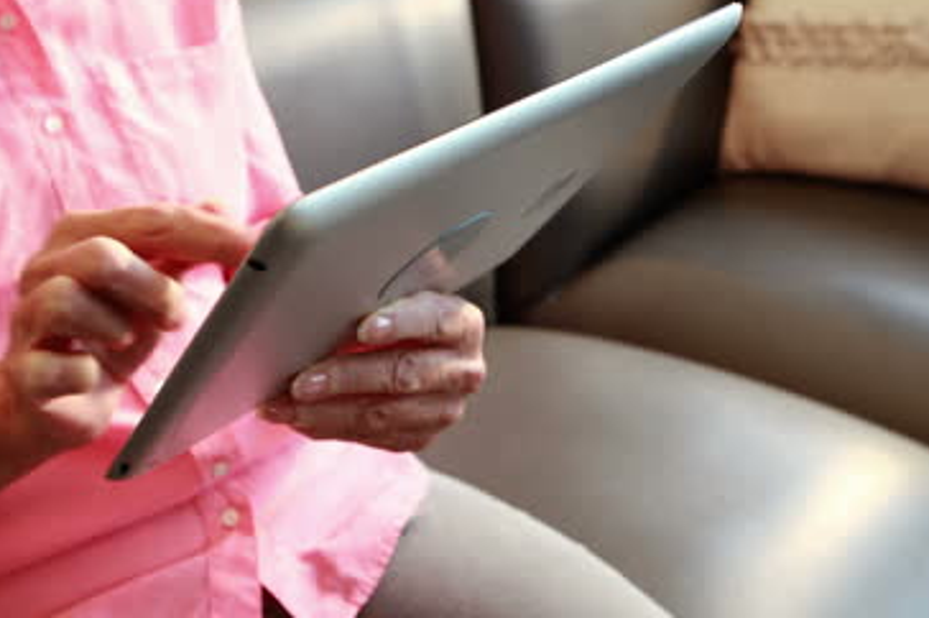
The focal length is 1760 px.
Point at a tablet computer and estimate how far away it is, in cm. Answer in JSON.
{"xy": [409, 236], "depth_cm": 58.3}
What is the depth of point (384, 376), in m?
0.658
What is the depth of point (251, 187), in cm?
79.4
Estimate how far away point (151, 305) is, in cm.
59.5
